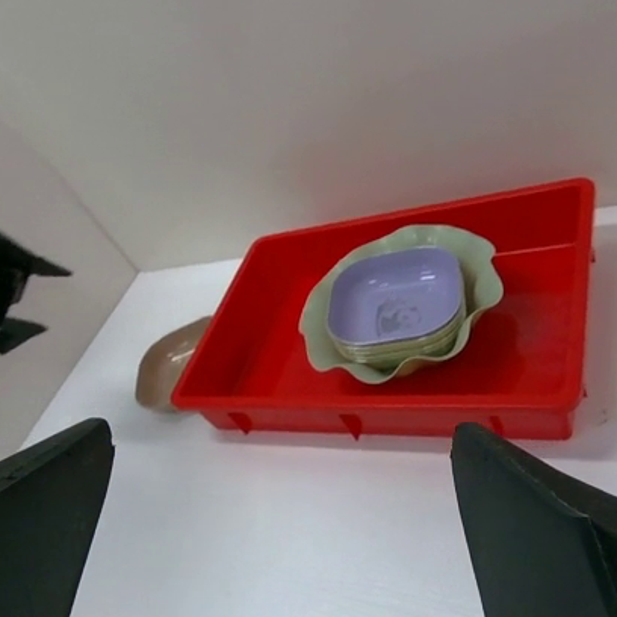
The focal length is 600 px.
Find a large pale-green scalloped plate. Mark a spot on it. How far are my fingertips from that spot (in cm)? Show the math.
Where the fingertips would meet: at (278, 433), depth ≈ 14.9 cm
Large pale-green scalloped plate: at (472, 248), depth ≈ 63.2 cm
Ahead = object depth - fingertip depth = 63.2 - 14.9 = 48.3 cm
Right of the fingertips ≈ 18.8 cm
Down from the fingertips ≈ -13.5 cm
Straight-line distance = √(ahead² + right² + down²) = √(48.3² + 18.8² + (-13.5)²) = 53.6 cm
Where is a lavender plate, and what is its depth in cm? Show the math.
Location: (390, 297)
Edge pixels: (328, 311), (461, 283)
Size in pixels = √((461 - 328)² + (311 - 283)²) = 136 px
True size ≈ 14.8 cm
Depth = focal length × true size / size in pixels = 600 × 14.8 / 136 = 65.3 cm
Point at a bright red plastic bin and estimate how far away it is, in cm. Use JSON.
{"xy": [516, 383], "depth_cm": 57.2}
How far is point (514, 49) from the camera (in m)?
0.572
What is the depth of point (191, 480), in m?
0.691
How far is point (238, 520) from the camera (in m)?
0.620
